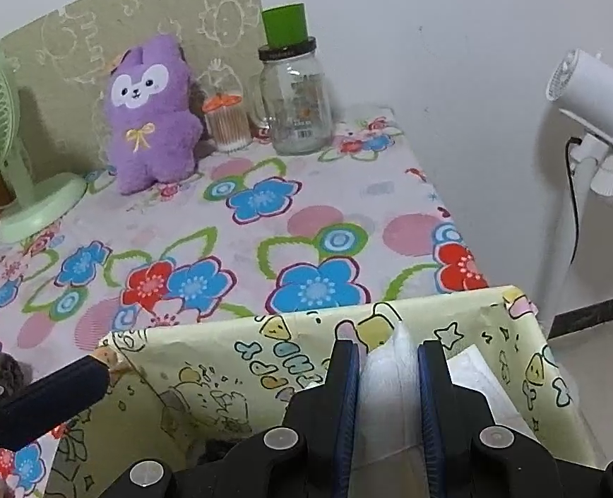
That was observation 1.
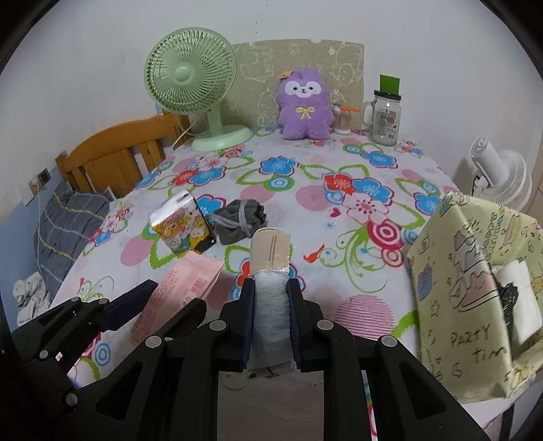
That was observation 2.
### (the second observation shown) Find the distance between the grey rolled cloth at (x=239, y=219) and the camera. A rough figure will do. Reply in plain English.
It's about 23 cm away.

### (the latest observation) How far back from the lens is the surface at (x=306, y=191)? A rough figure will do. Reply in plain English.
About 31 cm.

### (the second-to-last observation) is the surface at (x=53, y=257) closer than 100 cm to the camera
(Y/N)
Y

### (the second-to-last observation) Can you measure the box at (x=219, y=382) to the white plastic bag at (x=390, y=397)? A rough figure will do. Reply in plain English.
Roughly 11 cm.

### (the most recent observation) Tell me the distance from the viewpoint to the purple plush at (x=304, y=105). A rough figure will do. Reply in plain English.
Somewhere near 43 cm.

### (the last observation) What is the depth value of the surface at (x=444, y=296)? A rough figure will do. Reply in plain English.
11 cm.

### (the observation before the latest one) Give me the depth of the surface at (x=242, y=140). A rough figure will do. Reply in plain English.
Around 61 cm.

